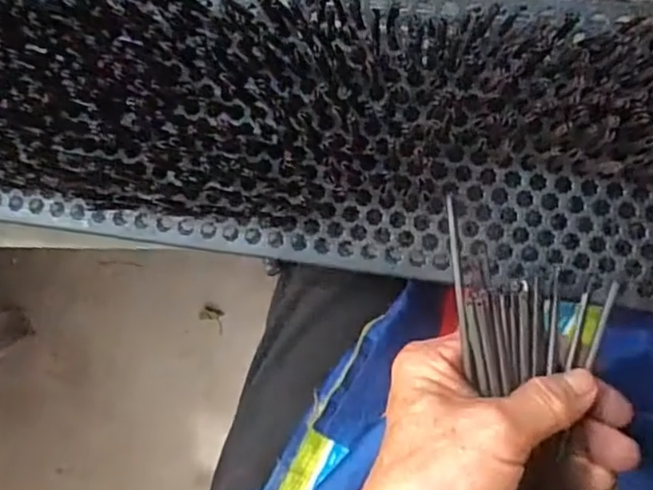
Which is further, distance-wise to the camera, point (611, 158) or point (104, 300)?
point (104, 300)

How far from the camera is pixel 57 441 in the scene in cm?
107.3

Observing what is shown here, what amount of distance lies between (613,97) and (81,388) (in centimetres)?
98.0

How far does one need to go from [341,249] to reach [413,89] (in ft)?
0.287

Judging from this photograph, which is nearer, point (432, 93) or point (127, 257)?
point (432, 93)

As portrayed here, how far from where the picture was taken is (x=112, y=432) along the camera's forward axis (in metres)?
1.078

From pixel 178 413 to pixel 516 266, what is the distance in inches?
34.17

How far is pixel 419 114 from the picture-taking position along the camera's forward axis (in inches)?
12.23

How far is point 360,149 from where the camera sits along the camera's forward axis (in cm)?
31.5

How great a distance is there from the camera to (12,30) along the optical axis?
293 millimetres

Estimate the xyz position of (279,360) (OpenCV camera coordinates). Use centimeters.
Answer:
(-3.1, 7.6, 43.4)

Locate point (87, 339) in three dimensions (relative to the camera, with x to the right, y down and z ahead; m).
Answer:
(-0.381, 0.146, 1.040)

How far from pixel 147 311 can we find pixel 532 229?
0.811 meters

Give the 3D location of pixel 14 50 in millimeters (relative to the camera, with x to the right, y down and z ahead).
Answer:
(-147, -92, 293)

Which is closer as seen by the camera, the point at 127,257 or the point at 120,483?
the point at 127,257

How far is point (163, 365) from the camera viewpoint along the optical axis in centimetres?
104.7

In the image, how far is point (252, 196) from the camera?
1.053ft

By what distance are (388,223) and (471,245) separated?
0.136 ft

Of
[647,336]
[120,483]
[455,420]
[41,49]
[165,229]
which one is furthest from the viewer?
[120,483]

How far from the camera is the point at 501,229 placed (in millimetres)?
306

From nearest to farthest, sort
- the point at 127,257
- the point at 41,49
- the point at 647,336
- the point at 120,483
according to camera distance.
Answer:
the point at 41,49
the point at 647,336
the point at 127,257
the point at 120,483

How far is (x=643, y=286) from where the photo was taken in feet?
0.980

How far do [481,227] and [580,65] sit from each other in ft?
0.300
